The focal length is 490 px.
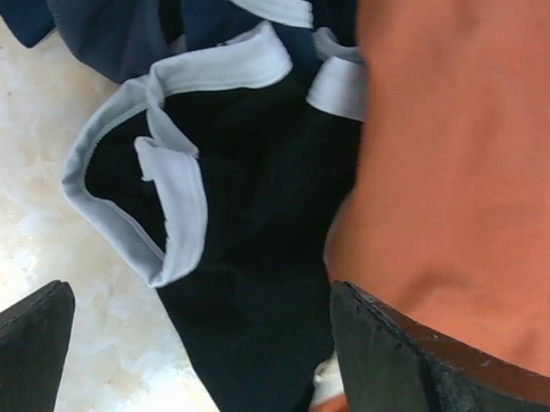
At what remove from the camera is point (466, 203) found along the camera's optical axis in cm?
19.2

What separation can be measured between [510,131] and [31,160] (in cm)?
19.7

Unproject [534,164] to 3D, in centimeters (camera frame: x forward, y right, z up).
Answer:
(20.7, 9.9, 1.6)

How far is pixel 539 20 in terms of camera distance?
0.203m

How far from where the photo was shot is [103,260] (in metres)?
0.227

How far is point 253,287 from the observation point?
0.206 m

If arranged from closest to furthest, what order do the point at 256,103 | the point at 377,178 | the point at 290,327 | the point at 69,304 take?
the point at 69,304, the point at 377,178, the point at 256,103, the point at 290,327

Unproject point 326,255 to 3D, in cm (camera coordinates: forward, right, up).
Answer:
(20.4, 2.0, -2.1)

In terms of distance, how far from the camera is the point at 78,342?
22.6 centimetres

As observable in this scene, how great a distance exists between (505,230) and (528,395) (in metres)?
0.143

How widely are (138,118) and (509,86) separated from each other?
5.79 inches

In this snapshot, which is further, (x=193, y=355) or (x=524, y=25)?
(x=193, y=355)

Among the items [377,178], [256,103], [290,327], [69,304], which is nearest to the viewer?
[69,304]

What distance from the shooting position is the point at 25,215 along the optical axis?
0.212 metres

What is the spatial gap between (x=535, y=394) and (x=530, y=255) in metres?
0.157

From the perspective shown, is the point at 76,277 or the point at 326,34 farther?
the point at 76,277

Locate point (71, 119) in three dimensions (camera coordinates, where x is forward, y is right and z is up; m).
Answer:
(0.215, -0.093, 0.040)

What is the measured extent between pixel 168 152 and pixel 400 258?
9.1 cm

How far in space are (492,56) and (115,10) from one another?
14.1 cm

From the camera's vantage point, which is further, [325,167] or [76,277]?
[76,277]

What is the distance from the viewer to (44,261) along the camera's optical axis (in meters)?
0.217

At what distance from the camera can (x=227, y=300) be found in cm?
21.0

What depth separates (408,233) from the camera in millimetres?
182
